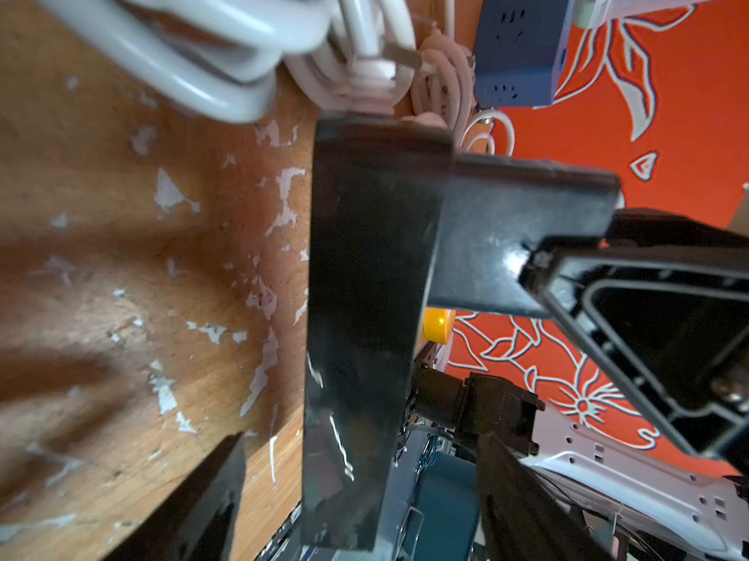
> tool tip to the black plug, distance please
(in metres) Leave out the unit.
0.078
